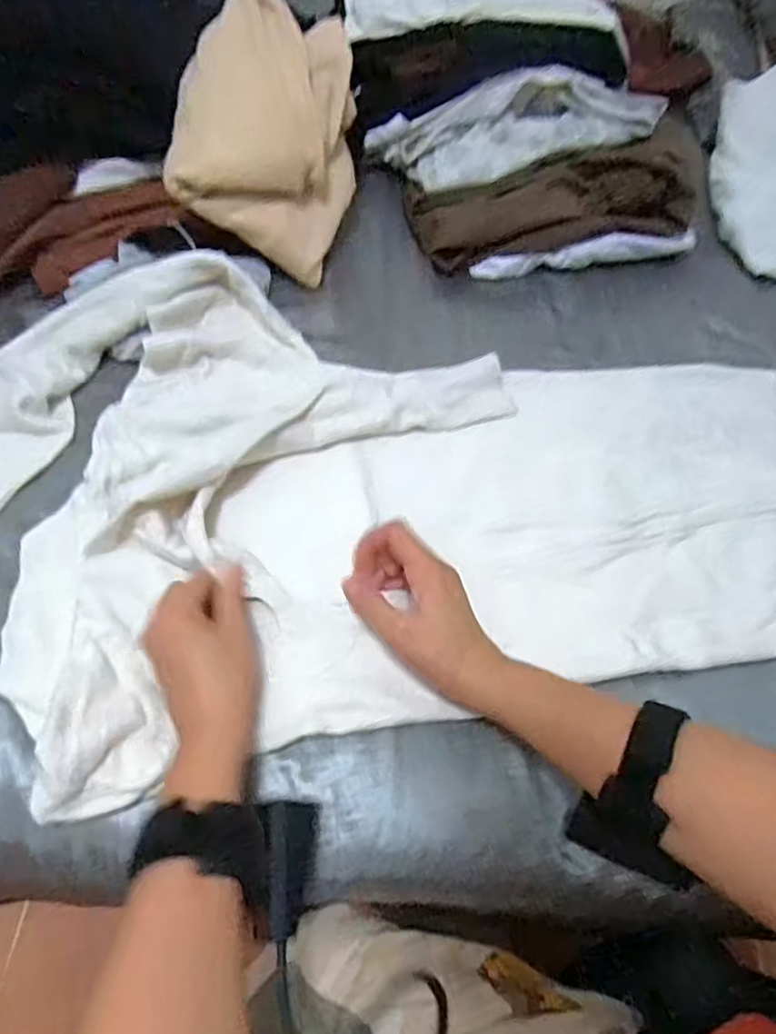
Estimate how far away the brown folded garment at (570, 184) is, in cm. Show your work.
Edges: (414, 239), (701, 163)
Real size: about 29.9 cm
Size in pixels = sqrt((701 - 414)^2 + (239 - 163)^2) = 297 px
Focal length: about 650 px
Depth = focal length * real size / size in pixels = 650 * 29.9 / 297 = 65.4 cm
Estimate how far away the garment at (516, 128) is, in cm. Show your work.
Edges: (404, 174), (667, 100)
Real size: about 28.2 cm
Size in pixels = sqrt((667 - 404)^2 + (174 - 100)^2) = 273 px
Depth = focal length * real size / size in pixels = 650 * 28.2 / 273 = 67.1 cm
